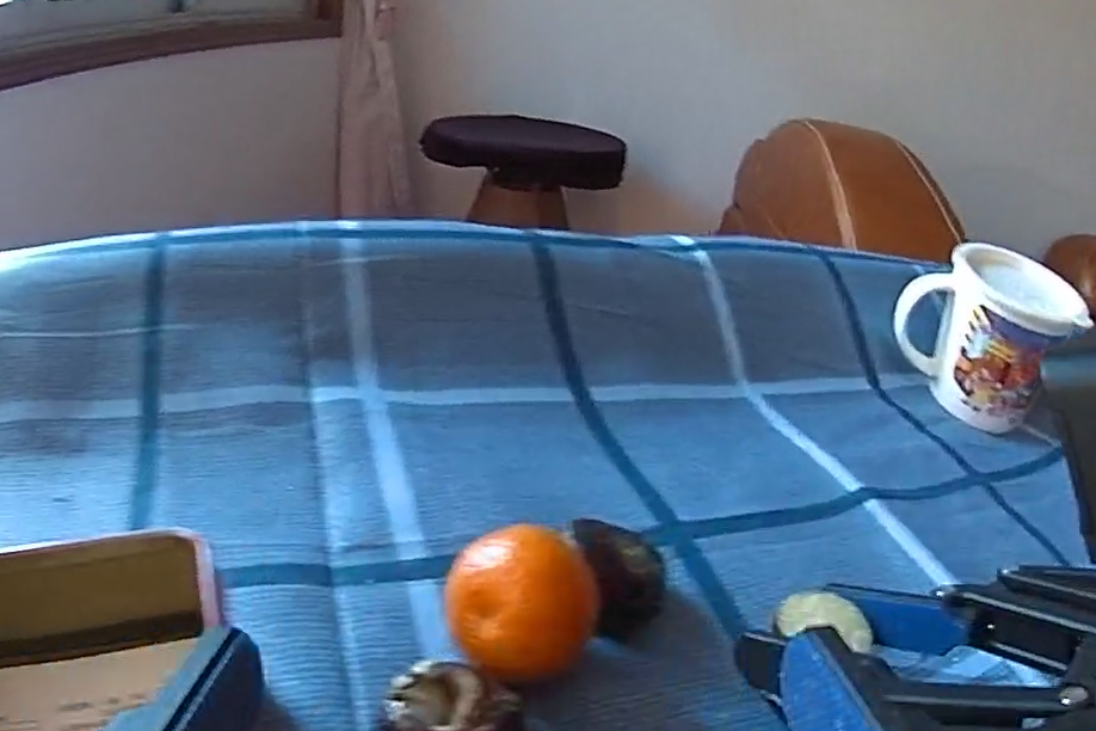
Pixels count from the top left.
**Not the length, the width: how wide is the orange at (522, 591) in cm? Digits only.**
4.5

